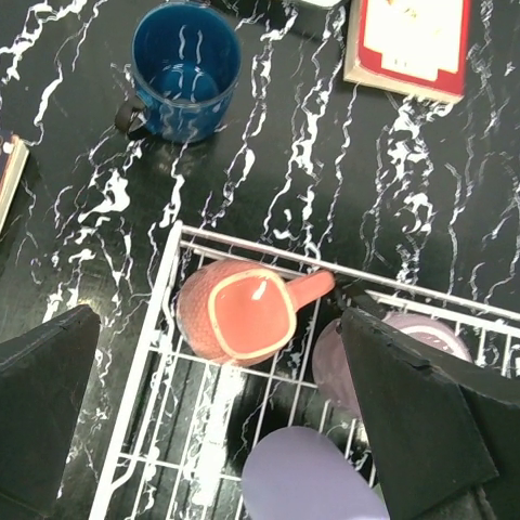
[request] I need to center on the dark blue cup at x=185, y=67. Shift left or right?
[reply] Left.
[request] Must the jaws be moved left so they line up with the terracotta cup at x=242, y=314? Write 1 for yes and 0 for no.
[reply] 0
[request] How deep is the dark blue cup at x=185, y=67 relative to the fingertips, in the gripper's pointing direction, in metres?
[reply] Something like 0.316 metres.
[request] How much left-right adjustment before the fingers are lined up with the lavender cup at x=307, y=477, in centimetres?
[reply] Something like 5.6 centimetres to the right.
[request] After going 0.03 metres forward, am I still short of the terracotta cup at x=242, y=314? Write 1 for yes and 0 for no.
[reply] 1
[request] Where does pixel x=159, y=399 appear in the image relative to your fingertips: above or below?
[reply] In the image, pixel x=159, y=399 is below the fingertips.
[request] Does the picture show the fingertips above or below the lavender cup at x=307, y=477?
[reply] The fingertips appear above the lavender cup at x=307, y=477 in the picture.
